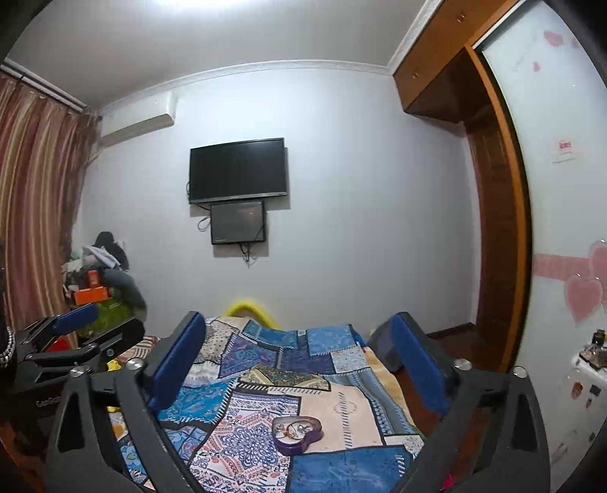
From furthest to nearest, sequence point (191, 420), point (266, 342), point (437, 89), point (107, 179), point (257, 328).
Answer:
point (107, 179) > point (437, 89) > point (257, 328) > point (266, 342) > point (191, 420)

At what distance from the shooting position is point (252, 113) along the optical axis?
1617mm

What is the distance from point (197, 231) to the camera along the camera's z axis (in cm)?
165.1

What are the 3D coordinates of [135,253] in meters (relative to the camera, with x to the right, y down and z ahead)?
(-1.349, 0.018, 1.640)

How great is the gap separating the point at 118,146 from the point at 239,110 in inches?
48.55

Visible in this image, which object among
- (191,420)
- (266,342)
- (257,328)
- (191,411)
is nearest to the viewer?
(191,420)

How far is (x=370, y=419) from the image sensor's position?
0.383 meters

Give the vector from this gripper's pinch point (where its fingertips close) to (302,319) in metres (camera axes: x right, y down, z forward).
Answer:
(0.051, 0.471, 1.563)

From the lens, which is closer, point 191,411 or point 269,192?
point 191,411

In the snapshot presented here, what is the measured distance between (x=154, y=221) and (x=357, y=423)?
6.180ft

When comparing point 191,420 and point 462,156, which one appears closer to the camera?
point 191,420

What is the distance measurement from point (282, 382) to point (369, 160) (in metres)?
1.635

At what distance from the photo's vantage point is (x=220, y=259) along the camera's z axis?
5.456 feet

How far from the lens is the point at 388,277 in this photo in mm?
1693

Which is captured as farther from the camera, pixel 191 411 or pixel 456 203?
pixel 456 203

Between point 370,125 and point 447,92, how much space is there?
72.9 centimetres

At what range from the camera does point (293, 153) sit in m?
1.638

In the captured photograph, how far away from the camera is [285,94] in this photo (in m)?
1.614

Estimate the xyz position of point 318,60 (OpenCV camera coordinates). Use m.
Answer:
(0.206, -1.703, 1.583)

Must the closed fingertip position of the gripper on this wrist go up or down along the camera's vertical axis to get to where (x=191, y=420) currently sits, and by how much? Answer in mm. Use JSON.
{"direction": "down", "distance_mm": 322}

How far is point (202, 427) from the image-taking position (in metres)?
0.343

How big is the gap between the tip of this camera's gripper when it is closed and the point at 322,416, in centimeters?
44.6

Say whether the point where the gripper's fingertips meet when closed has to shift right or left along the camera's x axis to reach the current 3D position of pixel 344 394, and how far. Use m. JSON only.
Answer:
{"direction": "right", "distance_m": 0.121}

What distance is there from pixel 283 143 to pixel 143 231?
1.313 m

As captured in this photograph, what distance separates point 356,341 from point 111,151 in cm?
253.0

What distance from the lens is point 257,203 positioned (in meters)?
1.579

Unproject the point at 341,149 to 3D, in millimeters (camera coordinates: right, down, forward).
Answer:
(345, -770, 1643)
